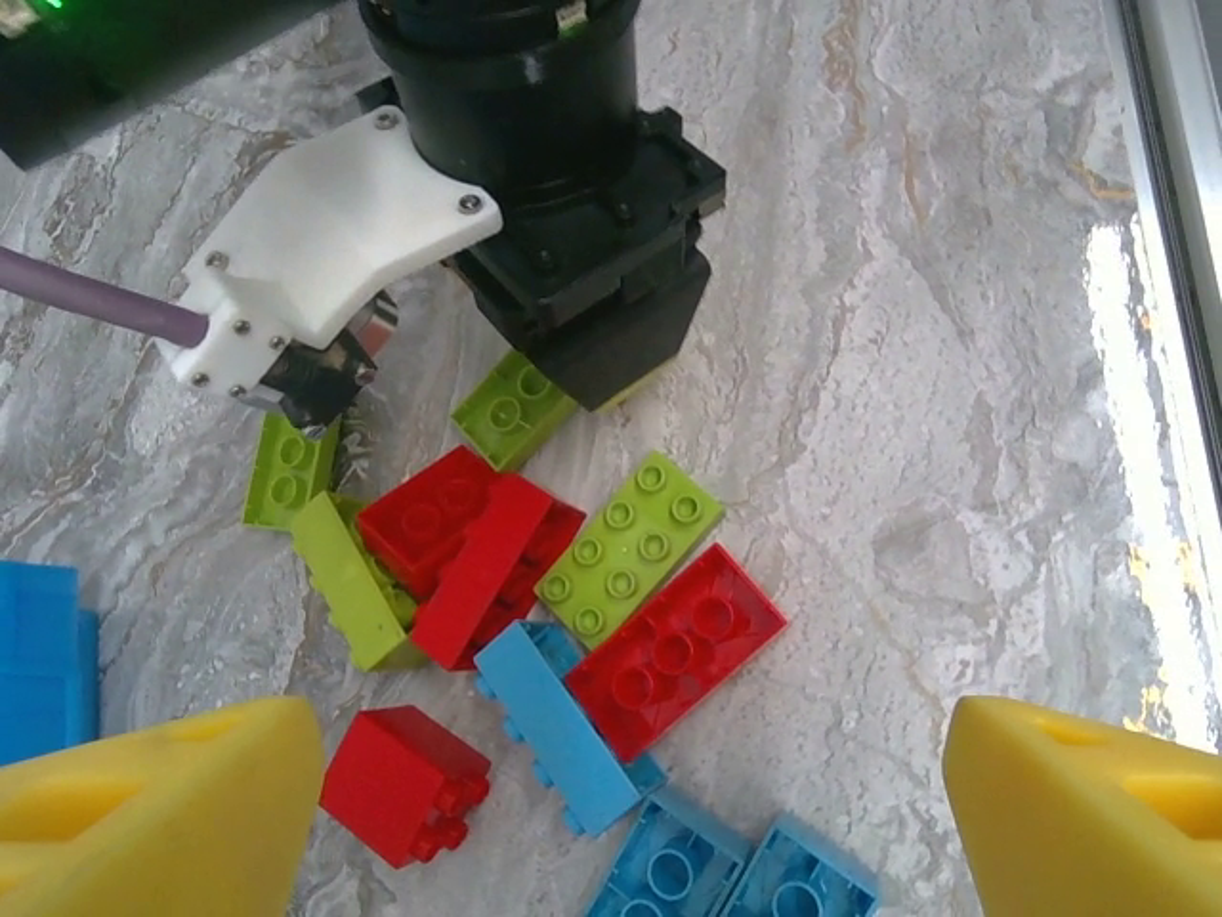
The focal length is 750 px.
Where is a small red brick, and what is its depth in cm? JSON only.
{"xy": [405, 780], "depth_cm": 23.0}
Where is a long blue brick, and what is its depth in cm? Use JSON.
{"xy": [556, 726], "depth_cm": 21.9}
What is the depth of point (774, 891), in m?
0.201
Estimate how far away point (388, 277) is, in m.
0.163
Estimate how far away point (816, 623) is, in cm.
23.3
